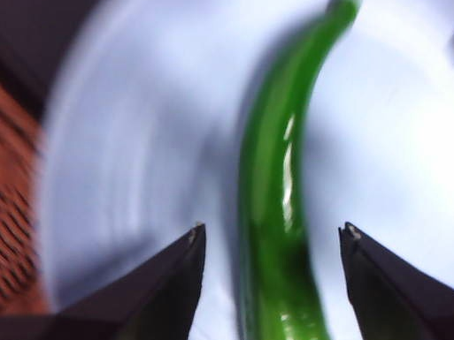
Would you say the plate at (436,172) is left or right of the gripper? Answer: Right, as far as I can tell.
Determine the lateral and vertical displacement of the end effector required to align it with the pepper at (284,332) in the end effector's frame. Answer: The gripper should go 0.4 cm right and 5.0 cm down.
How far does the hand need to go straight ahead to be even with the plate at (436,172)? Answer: Roughly 6.4 cm ahead of the tips.
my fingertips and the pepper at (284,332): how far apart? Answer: Approximately 5.1 cm.
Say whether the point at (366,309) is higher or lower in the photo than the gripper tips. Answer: In the photo, the point at (366,309) appears lower than the gripper tips.
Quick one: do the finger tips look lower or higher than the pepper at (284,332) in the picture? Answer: In the picture, the finger tips appear higher than the pepper at (284,332).
